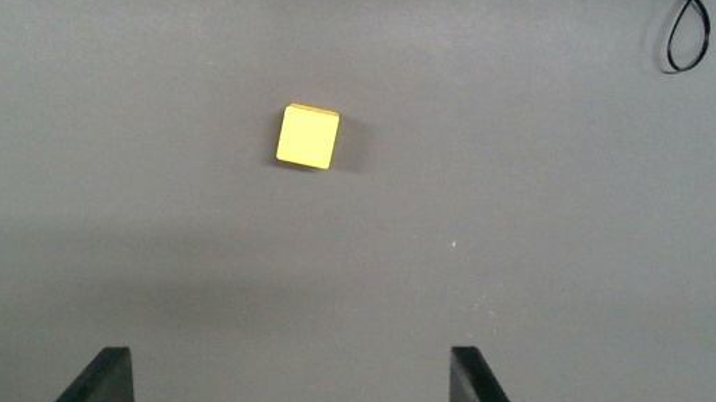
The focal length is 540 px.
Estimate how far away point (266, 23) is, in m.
0.534
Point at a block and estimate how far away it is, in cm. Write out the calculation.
Pixel: (308, 137)
Edges: (302, 166), (313, 107)
Size in the image = sqrt((313 - 302)^2 + (166 - 107)^2) = 60 px
Actual size ≈ 5.6 cm
Depth = focal length * actual size / size in the image = 540 * 5.6 / 60 = 50.4 cm
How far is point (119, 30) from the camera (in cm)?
53.9
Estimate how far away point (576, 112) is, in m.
0.542
